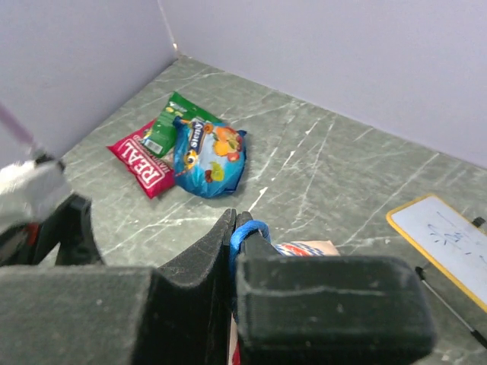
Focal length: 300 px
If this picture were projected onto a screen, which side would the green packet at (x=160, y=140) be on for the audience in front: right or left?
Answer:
Left
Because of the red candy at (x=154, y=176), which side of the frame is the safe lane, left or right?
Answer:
Right
